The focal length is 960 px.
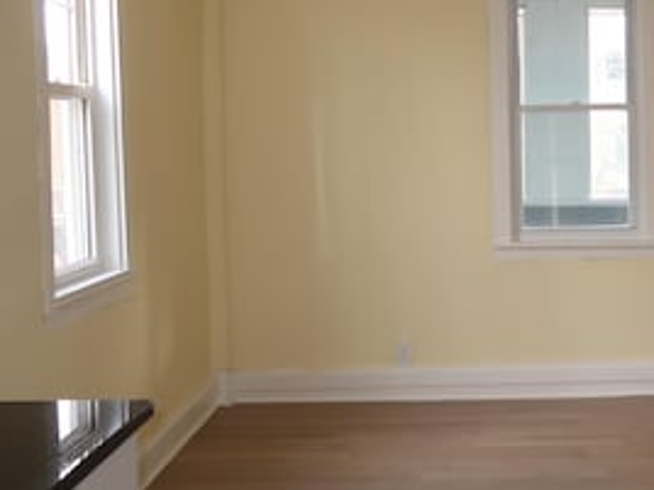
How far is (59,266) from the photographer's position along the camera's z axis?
11.9ft

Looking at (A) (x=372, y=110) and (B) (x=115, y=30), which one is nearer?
(B) (x=115, y=30)

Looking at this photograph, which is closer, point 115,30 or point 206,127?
point 115,30

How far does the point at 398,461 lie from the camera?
4288mm

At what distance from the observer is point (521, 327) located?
5.14m

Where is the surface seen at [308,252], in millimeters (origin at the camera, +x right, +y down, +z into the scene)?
(-86, 36, 5258)

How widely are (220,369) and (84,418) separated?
3.41 meters

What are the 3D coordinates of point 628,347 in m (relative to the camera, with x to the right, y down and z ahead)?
(1.64, 0.57, 5.07)

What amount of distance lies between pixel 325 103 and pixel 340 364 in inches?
55.5

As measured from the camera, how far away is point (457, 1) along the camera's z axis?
500cm

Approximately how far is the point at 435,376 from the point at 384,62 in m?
1.72

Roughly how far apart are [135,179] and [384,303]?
5.48 ft

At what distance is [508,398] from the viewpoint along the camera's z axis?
514cm

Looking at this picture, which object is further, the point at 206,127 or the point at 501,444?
the point at 206,127

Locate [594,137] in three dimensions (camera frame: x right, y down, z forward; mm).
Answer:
(1462, -588, 5087)

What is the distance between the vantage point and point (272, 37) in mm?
5168

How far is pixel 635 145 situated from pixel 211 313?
2465mm

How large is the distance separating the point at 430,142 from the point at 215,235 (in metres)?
1.24

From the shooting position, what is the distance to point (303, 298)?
5.29m

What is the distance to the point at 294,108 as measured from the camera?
5197 millimetres

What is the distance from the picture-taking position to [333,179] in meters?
5.20
